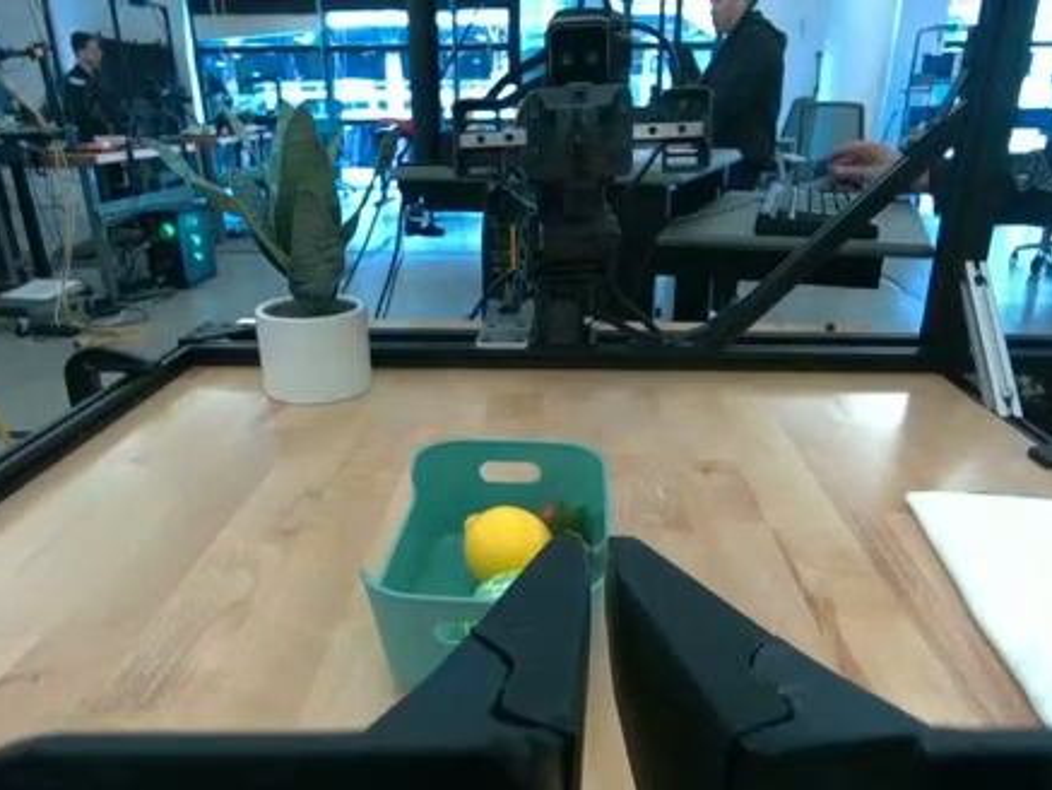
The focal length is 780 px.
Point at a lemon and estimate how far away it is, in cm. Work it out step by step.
Position in the image: (506, 531)
Edge pixels: (465, 552), (545, 524)
Size in the image = sqrt((545 - 465)^2 + (552 - 524)^2) = 85 px
Physical size ≈ 4.2 cm
Distance from the camera = focal length * physical size / size in the image = 780 * 4.2 / 85 = 38.5 cm
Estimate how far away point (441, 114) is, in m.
1.09
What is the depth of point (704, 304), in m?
1.09
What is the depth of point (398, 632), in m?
0.32
